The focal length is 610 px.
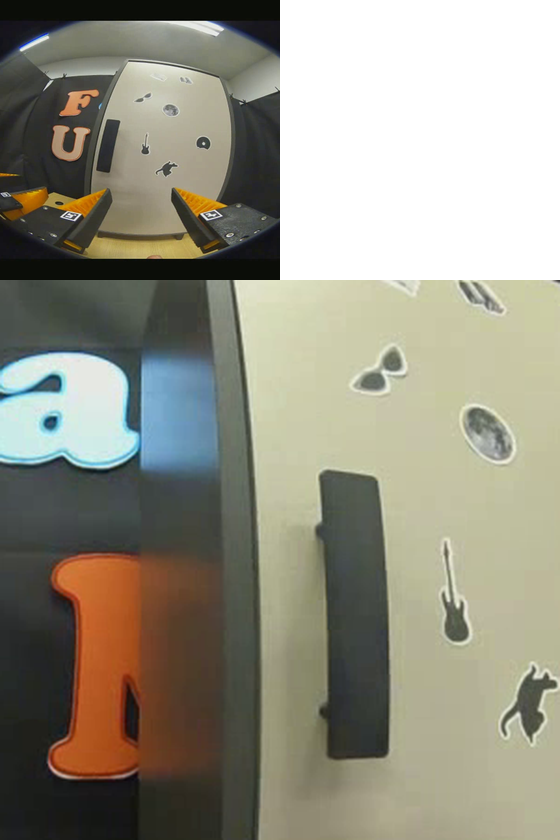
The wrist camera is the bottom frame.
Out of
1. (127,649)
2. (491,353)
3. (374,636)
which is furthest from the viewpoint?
(127,649)

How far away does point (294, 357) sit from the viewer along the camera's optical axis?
0.319m

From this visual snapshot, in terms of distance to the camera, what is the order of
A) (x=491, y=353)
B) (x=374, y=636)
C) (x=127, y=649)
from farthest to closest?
1. (x=127, y=649)
2. (x=491, y=353)
3. (x=374, y=636)

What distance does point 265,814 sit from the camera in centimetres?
24.5

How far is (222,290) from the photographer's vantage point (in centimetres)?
32.9

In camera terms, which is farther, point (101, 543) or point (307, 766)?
point (101, 543)

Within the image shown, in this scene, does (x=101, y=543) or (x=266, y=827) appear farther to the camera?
(x=101, y=543)

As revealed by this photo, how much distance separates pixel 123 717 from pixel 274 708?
40.6cm

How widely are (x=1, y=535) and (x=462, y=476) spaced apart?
1.764 feet

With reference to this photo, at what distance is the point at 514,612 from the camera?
0.307 m

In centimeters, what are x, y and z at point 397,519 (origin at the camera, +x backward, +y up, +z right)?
(-29.9, 2.5, 6.0)

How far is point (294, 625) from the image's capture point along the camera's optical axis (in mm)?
273

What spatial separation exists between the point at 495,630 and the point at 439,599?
0.127 ft

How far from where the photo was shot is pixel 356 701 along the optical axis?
23.4 centimetres

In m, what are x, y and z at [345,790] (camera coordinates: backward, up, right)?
(-0.256, -0.118, 0.034)

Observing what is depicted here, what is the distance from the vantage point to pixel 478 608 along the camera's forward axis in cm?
30.0

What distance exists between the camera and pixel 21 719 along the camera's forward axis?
579 mm

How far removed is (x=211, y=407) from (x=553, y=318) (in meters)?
0.308

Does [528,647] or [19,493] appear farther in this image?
[19,493]

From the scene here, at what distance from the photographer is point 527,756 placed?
289mm

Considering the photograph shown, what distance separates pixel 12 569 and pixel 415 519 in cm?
50.2

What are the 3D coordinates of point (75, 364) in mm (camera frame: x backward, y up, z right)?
(-792, 335, -272)

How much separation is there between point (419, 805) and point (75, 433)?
2.249ft
